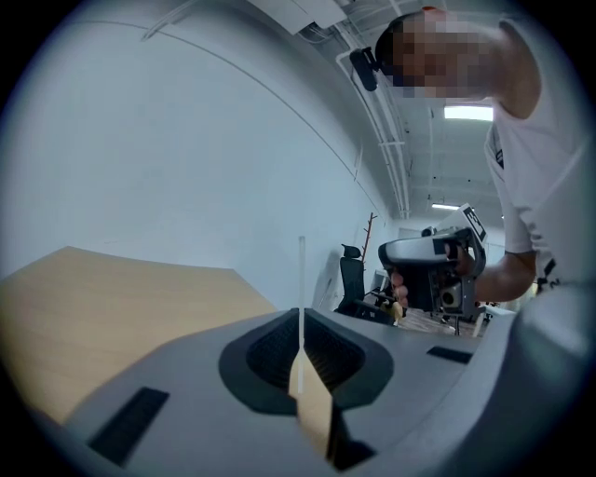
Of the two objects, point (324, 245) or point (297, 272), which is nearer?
point (297, 272)

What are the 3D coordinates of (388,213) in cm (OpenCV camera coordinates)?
(265.0, -74.5, 368.3)

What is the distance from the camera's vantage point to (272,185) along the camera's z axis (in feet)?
3.12

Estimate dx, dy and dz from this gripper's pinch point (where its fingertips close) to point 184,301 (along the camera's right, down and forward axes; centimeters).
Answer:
(-38.0, 15.1, 25.7)

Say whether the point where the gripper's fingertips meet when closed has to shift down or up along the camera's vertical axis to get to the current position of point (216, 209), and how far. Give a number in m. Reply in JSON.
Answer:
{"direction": "up", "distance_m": 0.223}

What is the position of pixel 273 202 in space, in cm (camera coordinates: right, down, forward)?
(-18.0, -26.3, 98.5)

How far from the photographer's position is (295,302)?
1.35 metres

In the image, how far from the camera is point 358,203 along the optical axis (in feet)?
6.59

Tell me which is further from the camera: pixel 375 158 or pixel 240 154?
pixel 375 158

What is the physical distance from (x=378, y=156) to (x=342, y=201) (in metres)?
1.86

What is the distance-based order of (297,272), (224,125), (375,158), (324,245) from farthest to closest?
(375,158) > (324,245) > (297,272) > (224,125)

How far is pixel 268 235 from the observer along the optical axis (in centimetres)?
100.5

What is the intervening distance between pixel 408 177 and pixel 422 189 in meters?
1.33

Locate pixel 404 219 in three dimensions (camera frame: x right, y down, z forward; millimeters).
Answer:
(3703, -691, 4208)

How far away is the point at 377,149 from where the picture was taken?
238.4 centimetres

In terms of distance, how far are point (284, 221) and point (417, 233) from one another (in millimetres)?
4969

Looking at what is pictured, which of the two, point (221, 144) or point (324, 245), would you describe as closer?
point (221, 144)

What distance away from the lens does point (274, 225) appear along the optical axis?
1.03 m

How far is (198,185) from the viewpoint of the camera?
2.058 feet

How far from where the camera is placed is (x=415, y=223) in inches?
155.29

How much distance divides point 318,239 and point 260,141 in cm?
102.2

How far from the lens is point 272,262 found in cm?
107.0

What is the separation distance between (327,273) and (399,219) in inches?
168.75

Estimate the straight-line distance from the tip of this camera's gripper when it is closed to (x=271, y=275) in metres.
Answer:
1.03

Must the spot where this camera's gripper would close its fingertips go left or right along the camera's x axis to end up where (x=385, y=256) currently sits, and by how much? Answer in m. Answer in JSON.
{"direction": "right", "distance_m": 0.091}

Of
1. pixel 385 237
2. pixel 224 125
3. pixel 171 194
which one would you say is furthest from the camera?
pixel 385 237

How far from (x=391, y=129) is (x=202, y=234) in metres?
2.24
